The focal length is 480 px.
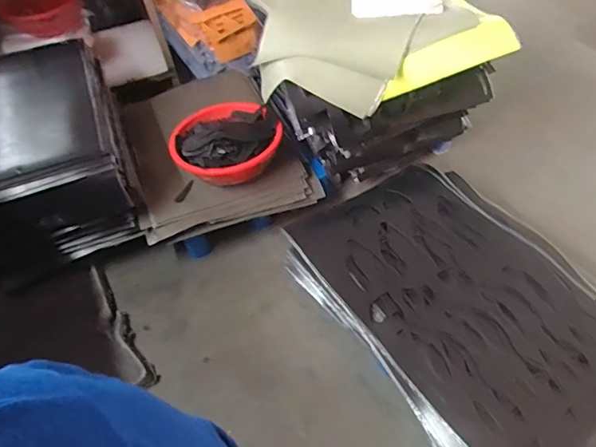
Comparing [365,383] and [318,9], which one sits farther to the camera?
[318,9]

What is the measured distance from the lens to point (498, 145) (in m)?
2.197

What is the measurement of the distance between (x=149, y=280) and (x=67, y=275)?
270mm

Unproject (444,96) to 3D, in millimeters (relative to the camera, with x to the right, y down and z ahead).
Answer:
(520, -450, 1659)

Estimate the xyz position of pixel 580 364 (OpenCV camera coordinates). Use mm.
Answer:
(708, 353, 1156)

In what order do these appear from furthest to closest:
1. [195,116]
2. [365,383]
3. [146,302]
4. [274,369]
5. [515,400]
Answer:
1. [195,116]
2. [146,302]
3. [274,369]
4. [365,383]
5. [515,400]

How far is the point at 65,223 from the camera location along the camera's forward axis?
63.61 inches

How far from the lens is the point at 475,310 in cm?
130.9

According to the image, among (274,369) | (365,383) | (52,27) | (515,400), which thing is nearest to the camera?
(515,400)

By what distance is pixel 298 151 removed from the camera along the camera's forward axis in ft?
5.893

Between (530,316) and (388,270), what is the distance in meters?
0.409

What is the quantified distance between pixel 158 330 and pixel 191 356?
0.159m

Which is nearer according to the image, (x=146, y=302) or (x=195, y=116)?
(x=146, y=302)

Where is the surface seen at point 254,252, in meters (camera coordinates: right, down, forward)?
(-0.154, 0.105, 1.730)

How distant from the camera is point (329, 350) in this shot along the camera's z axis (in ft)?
4.907

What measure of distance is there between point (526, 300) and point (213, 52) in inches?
73.49

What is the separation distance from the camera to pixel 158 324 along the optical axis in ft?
5.566

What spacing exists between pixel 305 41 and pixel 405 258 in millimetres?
811

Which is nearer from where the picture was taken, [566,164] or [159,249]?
[159,249]

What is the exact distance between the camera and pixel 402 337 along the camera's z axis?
127.7cm

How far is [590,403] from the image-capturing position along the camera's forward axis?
1.084 metres

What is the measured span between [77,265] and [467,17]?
61.98 inches

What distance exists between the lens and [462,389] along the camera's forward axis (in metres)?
1.165
